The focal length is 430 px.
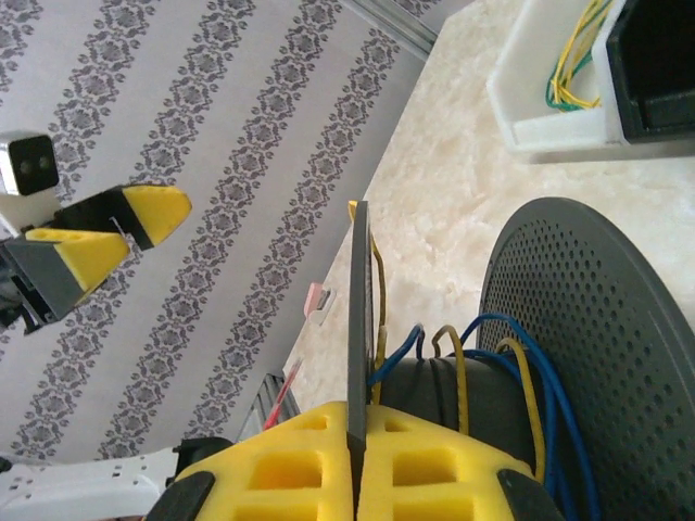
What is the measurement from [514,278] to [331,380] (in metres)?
0.444

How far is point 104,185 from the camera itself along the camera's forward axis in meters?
0.717

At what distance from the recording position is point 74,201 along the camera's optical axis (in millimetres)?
707

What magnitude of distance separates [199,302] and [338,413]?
2.530 ft

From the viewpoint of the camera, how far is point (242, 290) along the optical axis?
82.4 cm

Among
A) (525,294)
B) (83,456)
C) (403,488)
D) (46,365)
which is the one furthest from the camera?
(83,456)

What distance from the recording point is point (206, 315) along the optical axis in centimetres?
81.1

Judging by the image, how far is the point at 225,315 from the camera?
822 millimetres

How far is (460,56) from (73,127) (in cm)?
62.7

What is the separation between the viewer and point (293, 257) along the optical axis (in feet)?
2.770

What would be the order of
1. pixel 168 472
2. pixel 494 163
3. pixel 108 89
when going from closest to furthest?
pixel 494 163 → pixel 168 472 → pixel 108 89

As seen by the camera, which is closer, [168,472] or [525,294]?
[525,294]

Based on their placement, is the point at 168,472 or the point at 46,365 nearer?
the point at 168,472

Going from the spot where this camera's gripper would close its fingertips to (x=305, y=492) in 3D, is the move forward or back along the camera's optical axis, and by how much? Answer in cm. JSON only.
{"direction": "back", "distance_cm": 3.4}

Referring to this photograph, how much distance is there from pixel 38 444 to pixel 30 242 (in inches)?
27.07

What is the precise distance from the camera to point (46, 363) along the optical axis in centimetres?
73.8

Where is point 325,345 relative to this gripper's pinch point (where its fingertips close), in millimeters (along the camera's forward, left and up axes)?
(567, 35, -89)

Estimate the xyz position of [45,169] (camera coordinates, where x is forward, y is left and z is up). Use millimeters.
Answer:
(330, 237, 75)

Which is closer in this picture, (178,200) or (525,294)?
(525,294)

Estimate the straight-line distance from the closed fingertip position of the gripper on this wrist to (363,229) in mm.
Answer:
52

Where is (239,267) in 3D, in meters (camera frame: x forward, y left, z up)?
(0.814, 0.206, -0.005)

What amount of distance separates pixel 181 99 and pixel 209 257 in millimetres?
281

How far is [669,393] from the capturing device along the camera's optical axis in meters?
0.096

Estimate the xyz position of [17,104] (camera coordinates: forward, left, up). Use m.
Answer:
(0.659, 0.515, 0.250)

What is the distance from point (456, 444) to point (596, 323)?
0.262 ft

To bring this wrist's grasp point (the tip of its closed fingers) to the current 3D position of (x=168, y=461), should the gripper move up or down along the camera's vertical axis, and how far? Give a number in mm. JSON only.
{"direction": "down", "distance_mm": 200}

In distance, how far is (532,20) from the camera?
1.201 ft
